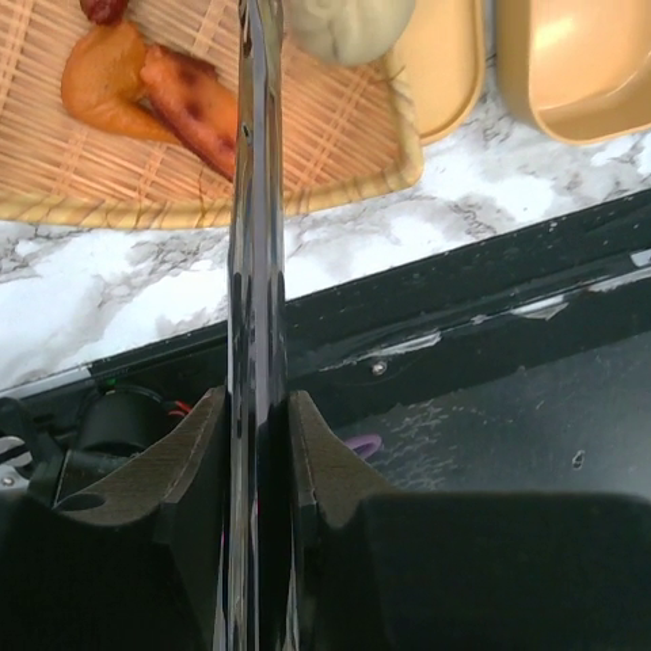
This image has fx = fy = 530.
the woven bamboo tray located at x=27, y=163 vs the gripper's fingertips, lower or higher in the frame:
higher
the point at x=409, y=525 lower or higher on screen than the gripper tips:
lower
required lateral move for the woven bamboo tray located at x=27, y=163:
left
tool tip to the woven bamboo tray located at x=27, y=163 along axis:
0.155m
